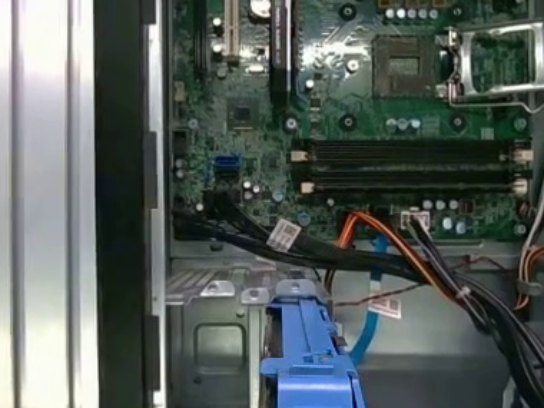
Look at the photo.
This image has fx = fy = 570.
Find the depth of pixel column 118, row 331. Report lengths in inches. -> Approx. 9.0 in.
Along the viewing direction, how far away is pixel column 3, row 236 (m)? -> Approx. 0.405 m.
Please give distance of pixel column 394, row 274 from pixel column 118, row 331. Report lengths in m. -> Approx. 0.177 m.
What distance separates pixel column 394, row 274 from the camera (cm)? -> Approx. 34.1 cm.
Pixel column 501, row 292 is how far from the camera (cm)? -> Approx. 39.8 cm.
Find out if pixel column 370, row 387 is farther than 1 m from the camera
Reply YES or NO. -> NO.
